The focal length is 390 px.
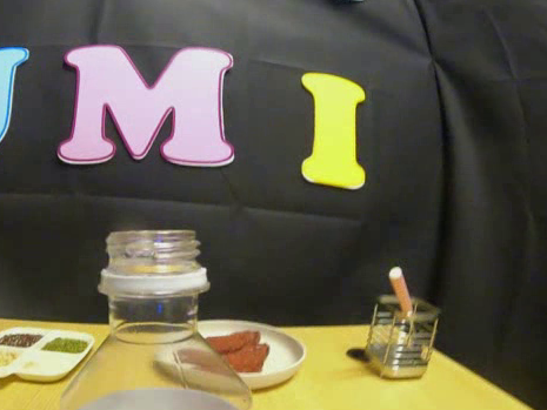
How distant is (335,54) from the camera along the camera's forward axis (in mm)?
875

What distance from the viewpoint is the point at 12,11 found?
2.147 ft

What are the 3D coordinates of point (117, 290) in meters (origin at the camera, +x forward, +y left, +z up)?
(0.095, 0.042, -0.026)

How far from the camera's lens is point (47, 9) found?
68.0 cm

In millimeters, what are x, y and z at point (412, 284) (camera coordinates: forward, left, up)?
(894, -351, -202)

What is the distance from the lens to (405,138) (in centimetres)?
91.0

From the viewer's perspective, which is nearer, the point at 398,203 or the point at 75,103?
the point at 75,103

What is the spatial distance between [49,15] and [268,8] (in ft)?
1.65

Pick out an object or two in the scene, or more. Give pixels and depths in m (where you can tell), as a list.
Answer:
- divided white tray [31,354]: 0.339 m
- wire holder [402,337]

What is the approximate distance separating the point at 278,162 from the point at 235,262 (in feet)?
0.82

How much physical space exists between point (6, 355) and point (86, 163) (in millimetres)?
467

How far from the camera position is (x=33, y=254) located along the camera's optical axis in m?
0.64

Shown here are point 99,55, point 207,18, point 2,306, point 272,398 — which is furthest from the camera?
point 207,18

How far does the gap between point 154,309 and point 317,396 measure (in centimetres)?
37.9

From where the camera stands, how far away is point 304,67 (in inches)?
33.18

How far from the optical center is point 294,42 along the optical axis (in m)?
0.84

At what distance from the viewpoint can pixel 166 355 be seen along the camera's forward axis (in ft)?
0.31

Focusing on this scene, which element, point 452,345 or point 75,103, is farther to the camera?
point 452,345
